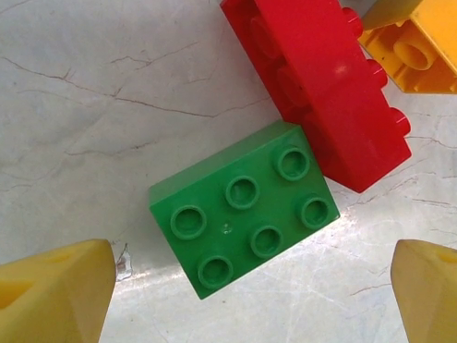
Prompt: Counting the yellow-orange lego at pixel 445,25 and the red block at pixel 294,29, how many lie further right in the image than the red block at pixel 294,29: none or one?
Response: one

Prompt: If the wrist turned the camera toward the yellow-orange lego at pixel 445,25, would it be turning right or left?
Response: right

